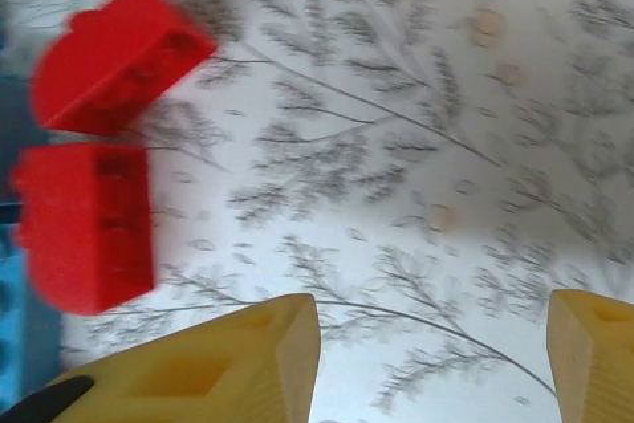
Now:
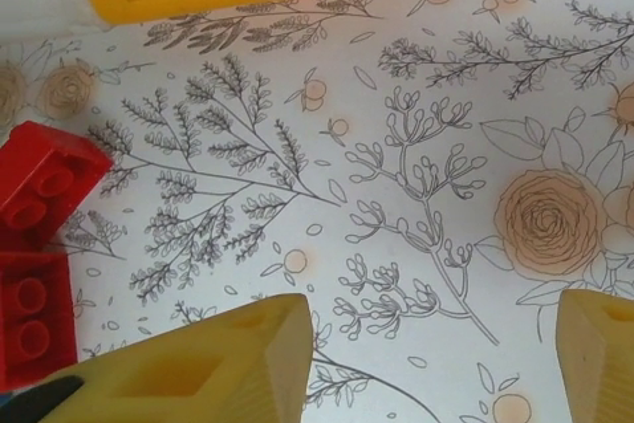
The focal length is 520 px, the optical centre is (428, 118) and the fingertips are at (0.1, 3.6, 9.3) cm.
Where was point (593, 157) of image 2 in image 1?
out of view
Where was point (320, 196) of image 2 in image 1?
[477, 150]
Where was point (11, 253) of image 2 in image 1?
[93, 140]
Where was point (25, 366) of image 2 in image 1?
[112, 279]
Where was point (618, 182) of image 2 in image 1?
out of view
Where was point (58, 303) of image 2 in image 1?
[138, 207]
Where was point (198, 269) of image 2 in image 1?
[316, 202]
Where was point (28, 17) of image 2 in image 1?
out of view
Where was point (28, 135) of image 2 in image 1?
[140, 0]
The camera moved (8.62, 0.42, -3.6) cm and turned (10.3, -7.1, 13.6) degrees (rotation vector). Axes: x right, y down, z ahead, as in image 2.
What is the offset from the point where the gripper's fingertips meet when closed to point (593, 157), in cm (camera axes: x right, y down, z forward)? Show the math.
Match in image 1: out of view, so can't triangulate
Depth by eye ≈ 19.3 cm
Right of the camera = (x − centre x) × depth ÷ focal length = (593 − 428) × 19.3 ÷ 520 = 6.1 cm
Down from the camera = (y − centre y) × depth ÷ focal length = (157 − 118) × 19.3 ÷ 520 = 1.4 cm
Offset = (right, down, depth) − fingertips = (6.1, 1.4, 19.3) − (0.1, 3.6, 9.3) = (6.0, -2.2, 10.0) cm
If I closed now, would that point be between the fingertips? no
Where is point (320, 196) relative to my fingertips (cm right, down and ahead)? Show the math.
Match in image 1: (477, 150)
Lens distortion: small
Without the rotation = (477, 150) rotated by (-10.3, 7.1, -13.6) degrees = (563, 226)
Shift in x = 563 − 320 = 243 px
Pixels from centre = 563 − 428 = 135 px
Depth = (focal length × move right − pixels from centre × move ahead) ÷ shift = (520 × 8.62 − 135 × (-3.6)) ÷ 243 = (4482.4 − (-486)) ÷ 243 = 4968.4 ÷ 243 = 20.4 cm
Right of the camera = (x − centre x) × depth ÷ focal length = (320 − 428) × 20.4 ÷ 520 = -4.2 cm
Down from the camera = (y − centre y) × depth ÷ focal length = (196 − 118) × 20.4 ÷ 520 = 3.1 cm
Offset = (right, down, depth) − fingertips = (-4.2, 3.1, 20.4) − (0.1, 3.6, 9.3) = (-4.3, -0.5, 11.1) cm
If I closed now, would that point be between the fingertips? no
